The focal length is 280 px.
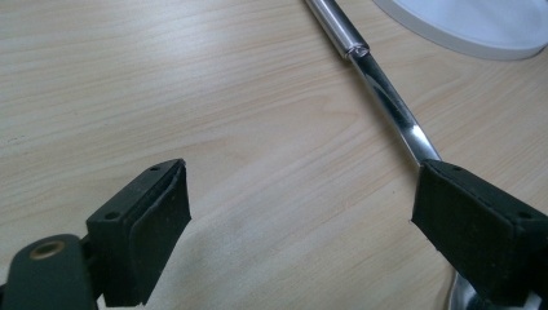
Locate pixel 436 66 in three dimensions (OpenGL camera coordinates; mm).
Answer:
(134, 73, -230)

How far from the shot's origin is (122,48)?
18.4 cm

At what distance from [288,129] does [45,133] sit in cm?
13.1

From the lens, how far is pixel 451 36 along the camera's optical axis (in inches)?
9.39

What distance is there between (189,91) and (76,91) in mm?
63

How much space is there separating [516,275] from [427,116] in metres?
0.157

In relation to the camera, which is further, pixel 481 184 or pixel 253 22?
pixel 253 22

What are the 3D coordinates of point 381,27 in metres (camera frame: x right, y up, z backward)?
(0.095, 0.113, -0.247)

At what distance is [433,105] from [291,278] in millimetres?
163

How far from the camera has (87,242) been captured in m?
0.063

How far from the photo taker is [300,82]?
19.5 centimetres

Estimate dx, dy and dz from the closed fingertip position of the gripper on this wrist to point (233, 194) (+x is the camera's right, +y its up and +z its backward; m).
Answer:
(-0.031, -0.013, -0.032)

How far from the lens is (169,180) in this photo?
0.084 meters

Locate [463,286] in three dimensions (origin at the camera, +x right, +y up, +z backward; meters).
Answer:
(0.091, -0.063, -0.133)

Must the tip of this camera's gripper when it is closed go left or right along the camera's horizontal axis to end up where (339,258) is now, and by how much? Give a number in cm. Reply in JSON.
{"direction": "right", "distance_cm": 2.2}

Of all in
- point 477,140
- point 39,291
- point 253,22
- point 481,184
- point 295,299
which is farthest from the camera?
point 253,22

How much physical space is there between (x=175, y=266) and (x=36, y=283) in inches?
3.05

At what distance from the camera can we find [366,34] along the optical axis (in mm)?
237

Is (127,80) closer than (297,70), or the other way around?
(127,80)

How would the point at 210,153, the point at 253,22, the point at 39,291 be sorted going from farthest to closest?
the point at 253,22
the point at 210,153
the point at 39,291

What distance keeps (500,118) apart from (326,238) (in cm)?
17.6

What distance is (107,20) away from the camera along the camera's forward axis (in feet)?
0.638

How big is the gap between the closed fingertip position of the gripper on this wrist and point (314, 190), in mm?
45

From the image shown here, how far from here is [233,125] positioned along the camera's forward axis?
167 mm

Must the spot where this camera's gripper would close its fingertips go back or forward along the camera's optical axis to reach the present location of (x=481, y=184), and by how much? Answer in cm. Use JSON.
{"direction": "back", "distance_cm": 3.7}

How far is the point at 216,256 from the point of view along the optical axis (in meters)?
0.129

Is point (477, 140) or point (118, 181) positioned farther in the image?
point (477, 140)
